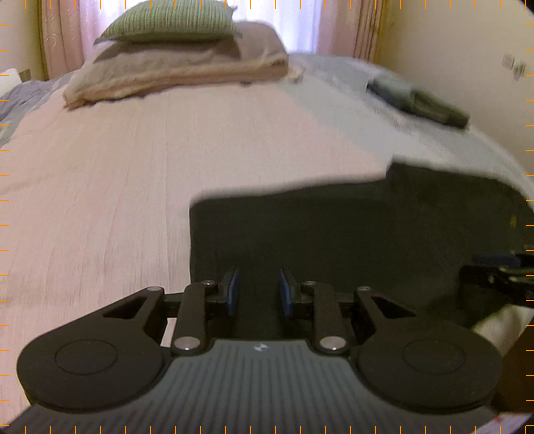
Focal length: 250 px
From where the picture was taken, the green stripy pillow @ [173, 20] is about 51.0 cm away.
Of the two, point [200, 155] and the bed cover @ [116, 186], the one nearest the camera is the bed cover @ [116, 186].
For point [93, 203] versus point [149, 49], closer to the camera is point [93, 203].
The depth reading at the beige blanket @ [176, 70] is 57.9 cm.
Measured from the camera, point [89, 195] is 27.2 cm away.
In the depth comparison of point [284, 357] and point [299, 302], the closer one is point [284, 357].
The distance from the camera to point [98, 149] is 36.3 cm.
